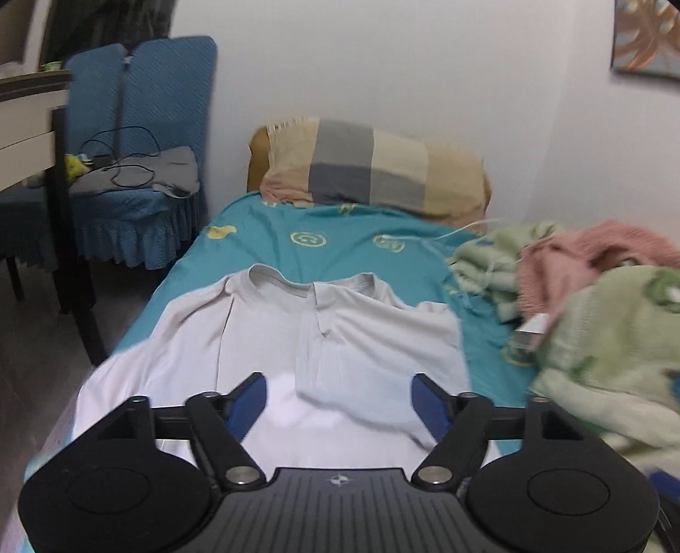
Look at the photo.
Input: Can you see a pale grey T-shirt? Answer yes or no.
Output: Yes.
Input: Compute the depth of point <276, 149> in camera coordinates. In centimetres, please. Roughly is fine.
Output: 96 centimeters.
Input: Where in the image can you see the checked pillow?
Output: <372, 170>
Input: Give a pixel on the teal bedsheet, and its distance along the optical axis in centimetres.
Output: <337, 241>, 71 centimeters
